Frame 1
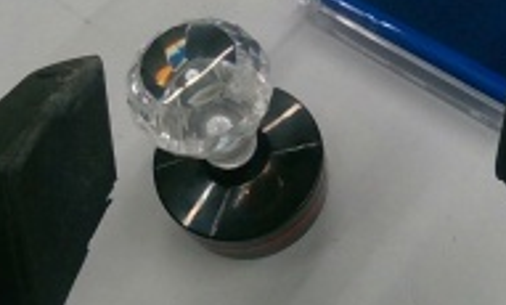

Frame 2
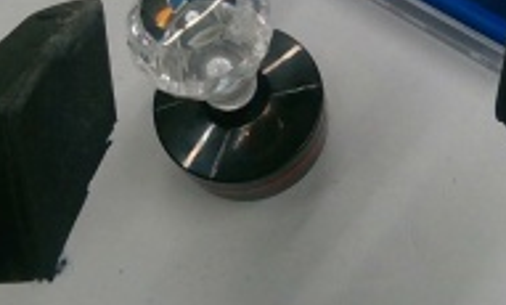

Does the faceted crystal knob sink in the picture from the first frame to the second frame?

No

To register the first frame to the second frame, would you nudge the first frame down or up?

Up

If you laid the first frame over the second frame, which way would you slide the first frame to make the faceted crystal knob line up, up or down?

Up

